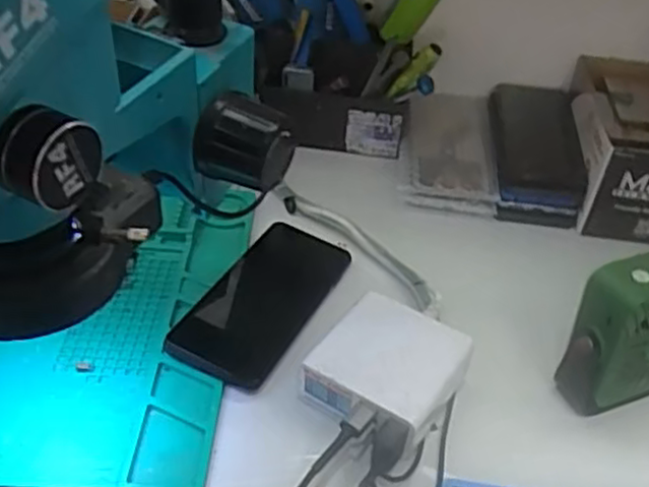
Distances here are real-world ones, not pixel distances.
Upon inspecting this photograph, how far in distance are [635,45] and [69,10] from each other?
60.6 centimetres

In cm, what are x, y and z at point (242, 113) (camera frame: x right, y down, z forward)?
(-4.5, -7.1, 39.7)

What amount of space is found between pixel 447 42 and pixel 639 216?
244 millimetres

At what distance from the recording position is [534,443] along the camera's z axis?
478mm

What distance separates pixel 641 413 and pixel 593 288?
0.377 ft

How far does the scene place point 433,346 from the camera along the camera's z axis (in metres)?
0.469

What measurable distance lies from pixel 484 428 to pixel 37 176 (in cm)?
35.5

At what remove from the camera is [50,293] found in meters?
0.326

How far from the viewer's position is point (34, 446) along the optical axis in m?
0.440

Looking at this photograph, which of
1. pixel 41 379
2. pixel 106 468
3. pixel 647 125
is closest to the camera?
pixel 106 468

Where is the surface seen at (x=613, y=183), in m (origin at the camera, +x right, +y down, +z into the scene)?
(0.246, -0.051, 0.600)

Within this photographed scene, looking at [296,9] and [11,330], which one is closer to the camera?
[11,330]

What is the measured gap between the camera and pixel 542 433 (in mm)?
484

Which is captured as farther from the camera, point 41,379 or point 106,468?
point 41,379

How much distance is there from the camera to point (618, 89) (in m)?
0.693

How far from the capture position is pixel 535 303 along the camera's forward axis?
0.557 meters

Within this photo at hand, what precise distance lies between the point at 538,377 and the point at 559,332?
1.75 inches

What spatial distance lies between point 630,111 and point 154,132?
49.3 centimetres

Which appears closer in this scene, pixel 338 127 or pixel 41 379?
pixel 41 379

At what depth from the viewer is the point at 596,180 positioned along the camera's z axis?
1.983 feet

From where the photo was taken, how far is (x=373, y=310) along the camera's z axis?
483 mm

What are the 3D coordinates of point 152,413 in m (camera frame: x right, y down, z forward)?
(-0.108, 0.107, 0.459)

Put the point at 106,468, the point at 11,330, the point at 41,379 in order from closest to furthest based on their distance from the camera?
1. the point at 11,330
2. the point at 106,468
3. the point at 41,379
